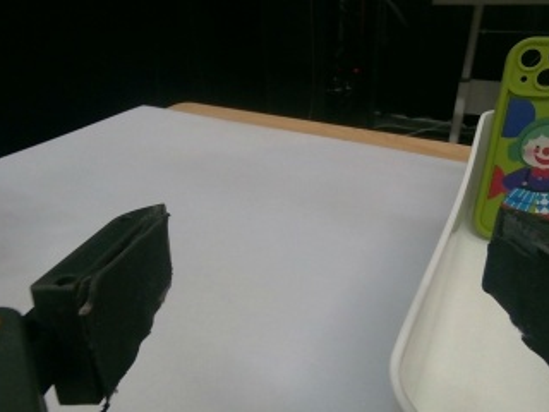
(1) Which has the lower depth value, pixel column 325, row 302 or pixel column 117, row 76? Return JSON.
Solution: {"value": "pixel column 325, row 302"}
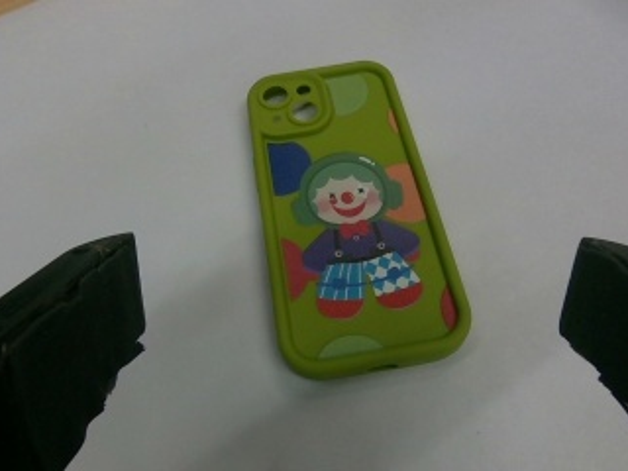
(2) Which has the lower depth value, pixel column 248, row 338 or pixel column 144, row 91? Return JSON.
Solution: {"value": "pixel column 248, row 338"}
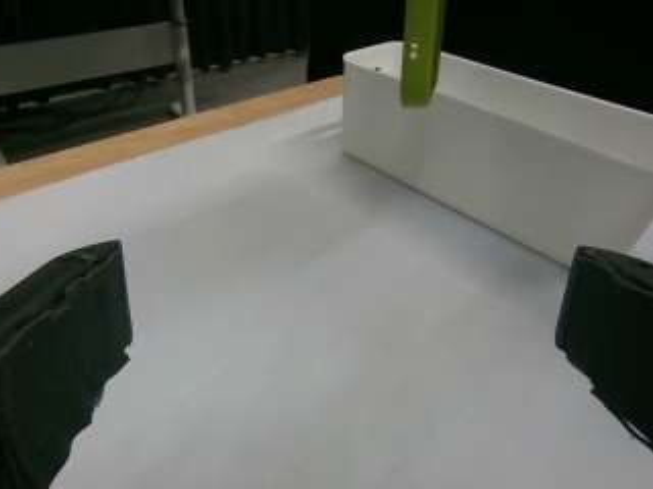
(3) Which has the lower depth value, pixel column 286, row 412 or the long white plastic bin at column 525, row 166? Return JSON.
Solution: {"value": "pixel column 286, row 412"}
